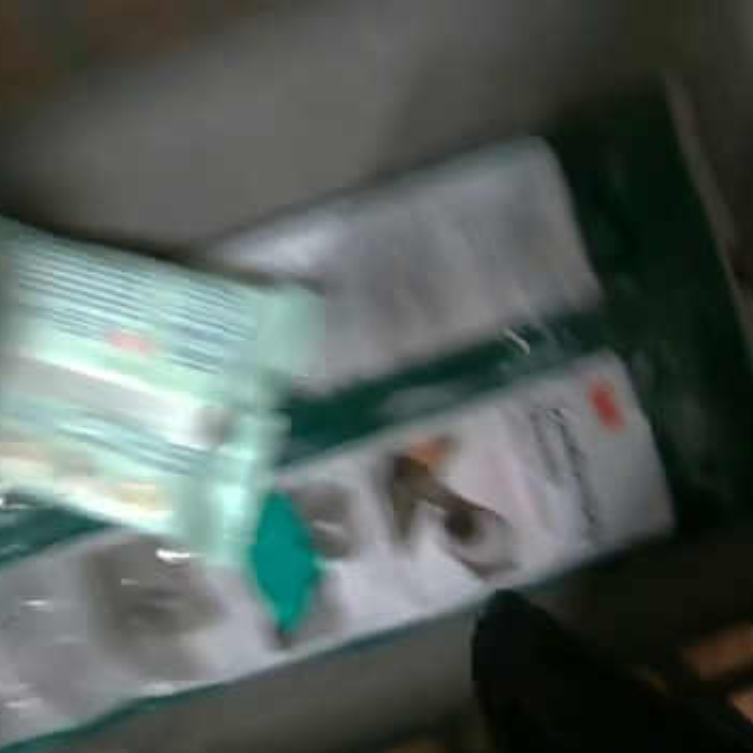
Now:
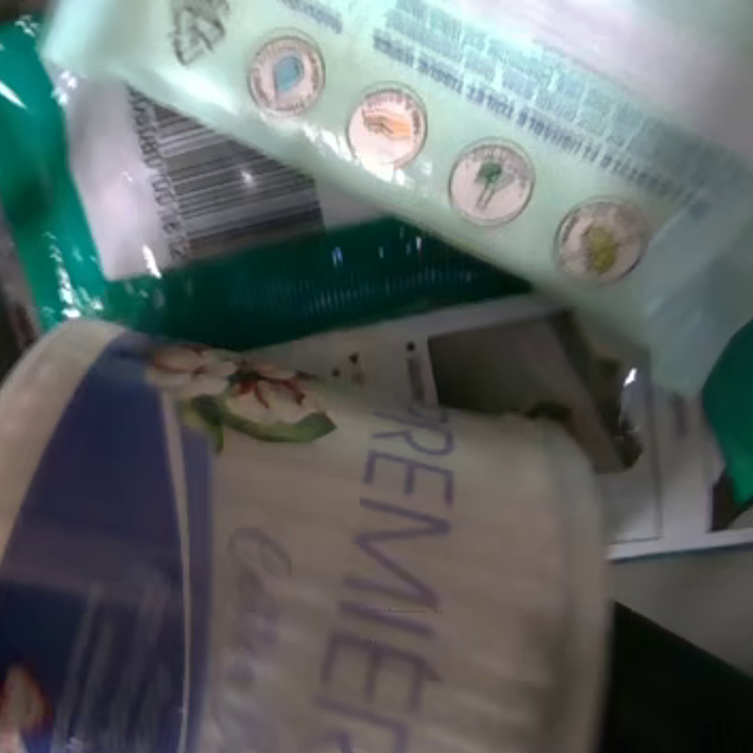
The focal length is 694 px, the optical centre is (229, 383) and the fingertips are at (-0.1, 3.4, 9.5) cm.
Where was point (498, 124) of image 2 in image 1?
[76, 443]
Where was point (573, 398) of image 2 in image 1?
[171, 581]
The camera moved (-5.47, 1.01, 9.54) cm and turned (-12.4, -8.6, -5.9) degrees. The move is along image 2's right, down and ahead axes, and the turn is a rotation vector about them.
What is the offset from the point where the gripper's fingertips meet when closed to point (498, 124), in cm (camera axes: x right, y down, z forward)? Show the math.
Same point in image 1: (76, 443)
Lens distortion: small
Without the rotation = (76, 443) rotated by (12.4, 8.6, 5.9) degrees = (185, 282)
Disparity in x = 185 − 498 = -313 px
Pixels from centre = 185 − 229 = -44 px
Depth = (focal length × move right − pixels from centre × move ahead) / disparity = (694 × (-5.47) − (-44) × 9.54) / (-313) = (-3796.18 − (-419.76)) / (-313) = -3376.42 / (-313) = 10.8 cm
Right of the camera = (x − centre x) × depth / focal length = (498 − 229) × 10.8 / 694 = 4.2 cm
Down from the camera = (y − centre y) × depth / focal length = (124 − 383) × 10.8 / 694 = -4.0 cm
From the fingertips = (right, down, depth) − fingertips = (4.2, -4.0, 10.8) − (-0.1, 3.4, 9.5) = (4.3, -7.4, 1.3) cm
Between the fingers? no
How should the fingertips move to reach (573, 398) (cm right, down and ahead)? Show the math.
Same point in image 1: (171, 581)
Lens distortion: small
Without the rotation = (171, 581) rotated by (12.4, 8.6, 5.9) degrees = (264, 424)
Disparity in x = 264 − 573 = -309 px
Pixels from centre = 264 − 229 = 35 px
Depth = (focal length × move right − pixels from centre × move ahead) / disparity = (694 × (-5.47) − 35 × 9.54) / (-309) = (-3796.18 − 333.9) / (-309) = -4130.08 / (-309) = 13.4 cm
Right of the camera = (x − centre x) × depth / focal length = (573 − 229) × 13.4 / 694 = 6.6 cm
Down from the camera = (y − centre y) × depth / focal length = (398 − 383) × 13.4 / 694 = 0.3 cm
From the fingertips = (right, down, depth) − fingertips = (6.6, 0.3, 13.4) − (-0.1, 3.4, 9.5) = (6.7, -3.1, 3.9) cm
Between the fingers? no
